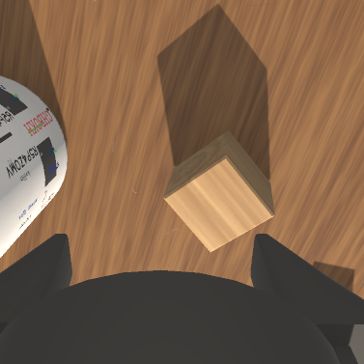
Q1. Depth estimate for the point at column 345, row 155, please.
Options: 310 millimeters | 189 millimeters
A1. 189 millimeters

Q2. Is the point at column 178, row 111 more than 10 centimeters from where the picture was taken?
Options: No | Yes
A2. Yes

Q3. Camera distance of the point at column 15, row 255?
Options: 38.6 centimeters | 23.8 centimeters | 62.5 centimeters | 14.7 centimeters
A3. 23.8 centimeters

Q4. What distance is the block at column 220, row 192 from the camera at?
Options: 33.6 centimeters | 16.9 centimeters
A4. 16.9 centimeters

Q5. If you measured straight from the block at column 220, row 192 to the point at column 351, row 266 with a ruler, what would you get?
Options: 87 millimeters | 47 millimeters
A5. 87 millimeters

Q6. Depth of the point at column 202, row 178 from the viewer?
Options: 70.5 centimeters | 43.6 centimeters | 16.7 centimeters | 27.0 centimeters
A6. 16.7 centimeters

